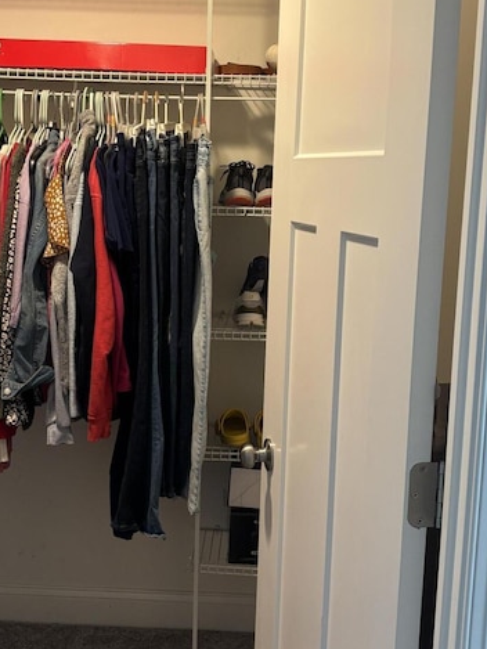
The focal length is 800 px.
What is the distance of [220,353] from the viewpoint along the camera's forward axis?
9.10 ft

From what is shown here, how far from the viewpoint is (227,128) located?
8.66ft

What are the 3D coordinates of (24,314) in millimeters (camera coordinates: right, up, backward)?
(-607, 28, -2183)

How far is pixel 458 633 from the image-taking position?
1007 mm

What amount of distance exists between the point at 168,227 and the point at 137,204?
11cm

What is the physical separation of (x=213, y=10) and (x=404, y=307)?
182 cm

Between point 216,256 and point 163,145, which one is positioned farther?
point 216,256

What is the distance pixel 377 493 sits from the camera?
47.1 inches

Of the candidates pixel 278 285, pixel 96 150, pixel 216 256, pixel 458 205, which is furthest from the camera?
pixel 216 256

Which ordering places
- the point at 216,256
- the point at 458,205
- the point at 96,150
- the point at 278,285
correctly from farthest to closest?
the point at 216,256 → the point at 96,150 → the point at 278,285 → the point at 458,205

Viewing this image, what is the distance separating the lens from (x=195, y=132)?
7.79 feet

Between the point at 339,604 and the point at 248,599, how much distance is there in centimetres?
161

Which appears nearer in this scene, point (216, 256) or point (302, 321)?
point (302, 321)

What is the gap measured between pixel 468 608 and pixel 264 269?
1700 millimetres

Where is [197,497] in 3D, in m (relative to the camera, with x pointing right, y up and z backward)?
(-0.14, -0.50, -2.33)

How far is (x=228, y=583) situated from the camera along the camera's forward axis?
287cm

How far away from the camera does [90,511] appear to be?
2841mm

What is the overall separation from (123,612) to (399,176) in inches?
88.8

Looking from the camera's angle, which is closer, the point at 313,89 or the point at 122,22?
the point at 313,89

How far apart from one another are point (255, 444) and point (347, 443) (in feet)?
4.16

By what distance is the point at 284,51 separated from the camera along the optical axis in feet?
5.40

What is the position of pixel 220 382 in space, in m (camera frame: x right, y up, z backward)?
(-0.08, -0.20, -2.78)

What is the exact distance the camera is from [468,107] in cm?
129
